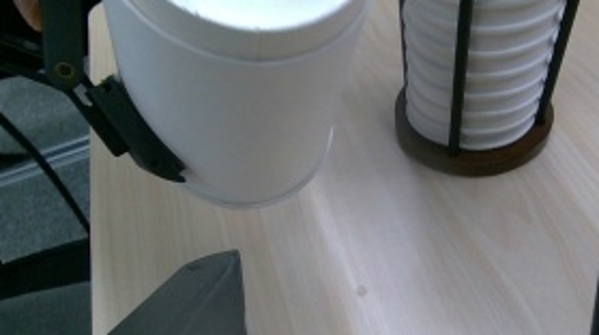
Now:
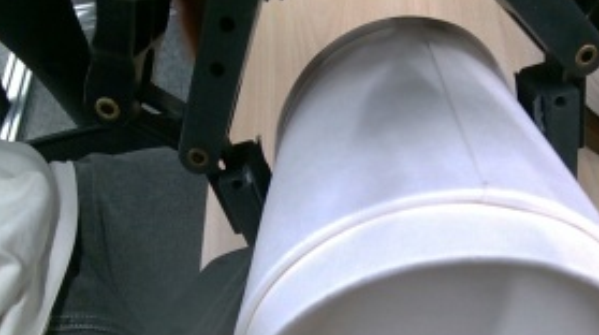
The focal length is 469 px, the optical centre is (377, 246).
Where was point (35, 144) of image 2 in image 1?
out of view
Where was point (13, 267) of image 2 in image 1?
out of view
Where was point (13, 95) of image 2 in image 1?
out of view
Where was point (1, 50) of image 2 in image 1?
out of view
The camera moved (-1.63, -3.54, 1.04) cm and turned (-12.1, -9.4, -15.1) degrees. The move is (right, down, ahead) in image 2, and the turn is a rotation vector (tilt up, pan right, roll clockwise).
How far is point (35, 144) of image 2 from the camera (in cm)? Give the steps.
In image 1: out of view, so can't triangulate
Depth by eye ≈ 53.7 cm
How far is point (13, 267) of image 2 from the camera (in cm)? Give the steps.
In image 1: out of view, so can't triangulate
Depth by eye ≈ 29.6 cm
